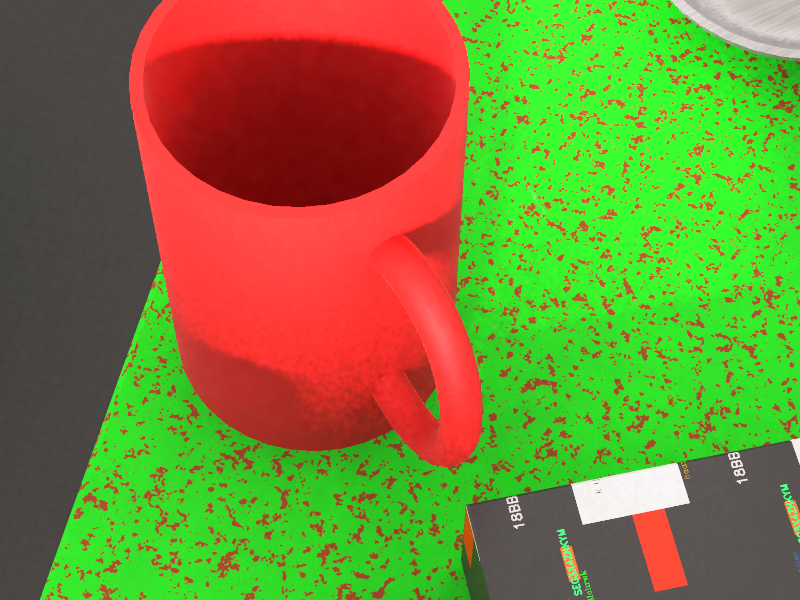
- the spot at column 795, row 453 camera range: 0.471 m
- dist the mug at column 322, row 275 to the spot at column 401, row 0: 0.068 m
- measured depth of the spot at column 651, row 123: 0.563 m
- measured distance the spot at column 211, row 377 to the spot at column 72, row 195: 1.118 m
